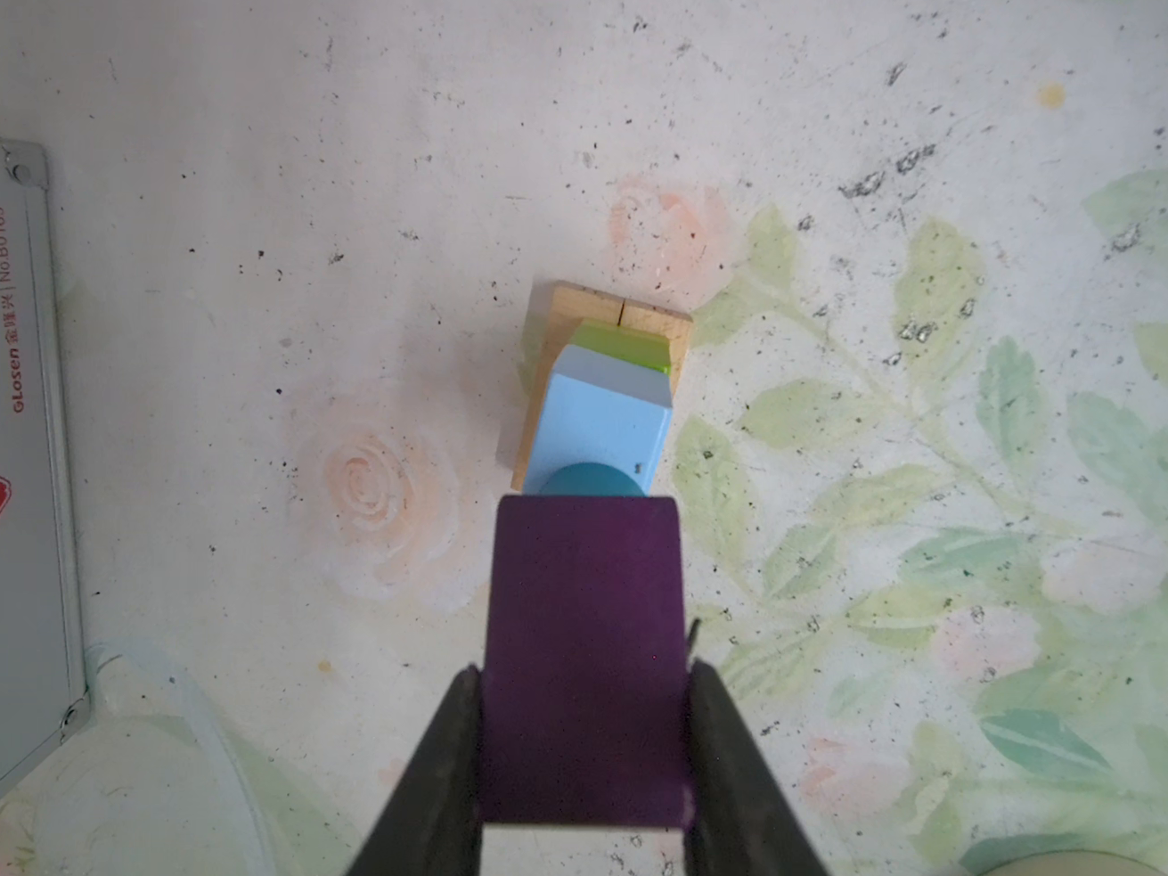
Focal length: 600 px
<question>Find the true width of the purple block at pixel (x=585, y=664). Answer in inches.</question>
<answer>1 inch</answer>
